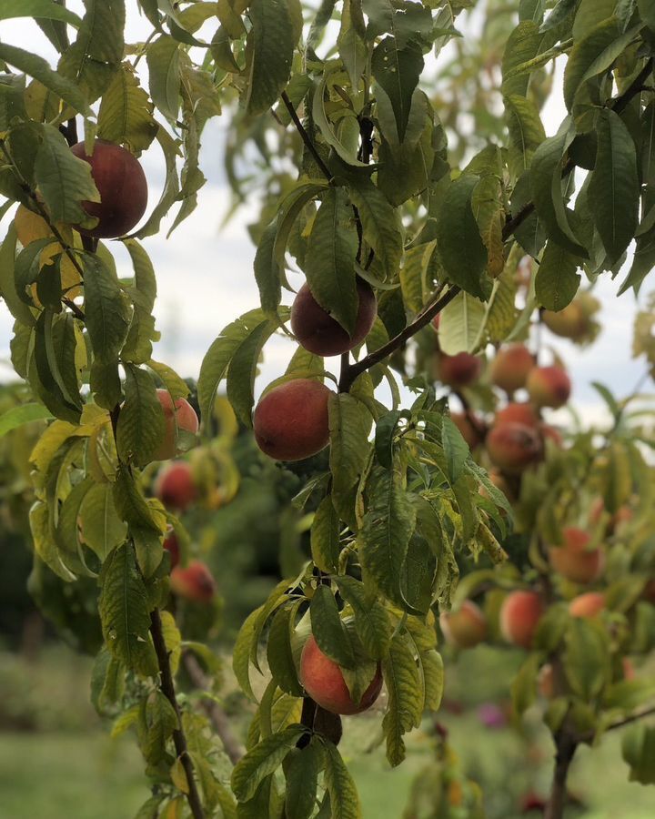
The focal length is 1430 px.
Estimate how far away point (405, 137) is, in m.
0.983
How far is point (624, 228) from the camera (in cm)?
92.2
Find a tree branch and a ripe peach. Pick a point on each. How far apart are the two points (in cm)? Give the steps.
Tree branch: pixel (396, 339), depth ≈ 104.1 cm
Ripe peach: pixel (114, 189), depth ≈ 103.1 cm
Gap across the image ≈ 23.1 cm
Depth gap = 104.1 - 103.1 = 1.0 cm
Total distance = sqrt(gap across the image^2 + depth gap^2) = sqrt(23.1^2 + 1.0^2) = 23.1 cm
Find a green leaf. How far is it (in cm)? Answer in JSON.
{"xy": [614, 185], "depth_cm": 92.1}
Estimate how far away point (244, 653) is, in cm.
112.0
